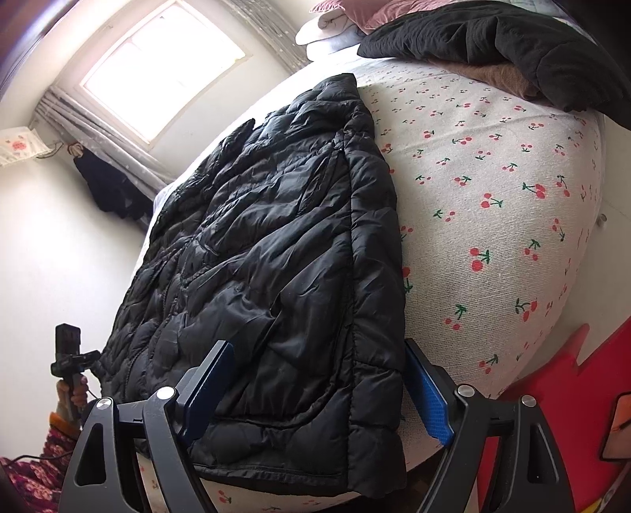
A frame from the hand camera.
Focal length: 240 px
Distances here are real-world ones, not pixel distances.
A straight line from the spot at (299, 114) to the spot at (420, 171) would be 220 millimeters long.
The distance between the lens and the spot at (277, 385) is 106 millimeters.
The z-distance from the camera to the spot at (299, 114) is 291 millimeters.
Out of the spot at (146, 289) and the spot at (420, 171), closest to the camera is the spot at (420, 171).
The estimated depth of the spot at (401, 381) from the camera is 89 millimeters.
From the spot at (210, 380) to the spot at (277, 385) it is 34 millimeters.
